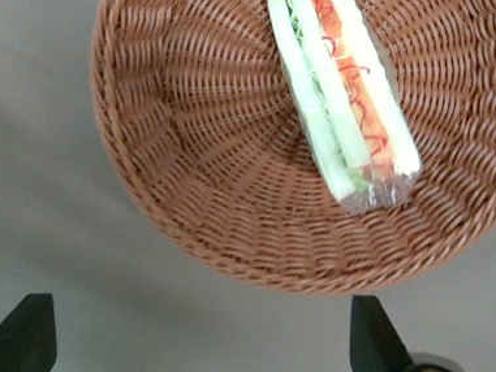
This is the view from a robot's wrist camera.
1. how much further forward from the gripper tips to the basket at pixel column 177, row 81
211 millimeters
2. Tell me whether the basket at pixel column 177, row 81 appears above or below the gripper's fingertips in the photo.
above
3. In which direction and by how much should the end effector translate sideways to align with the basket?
34 millimeters left
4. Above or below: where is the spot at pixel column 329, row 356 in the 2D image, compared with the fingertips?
below
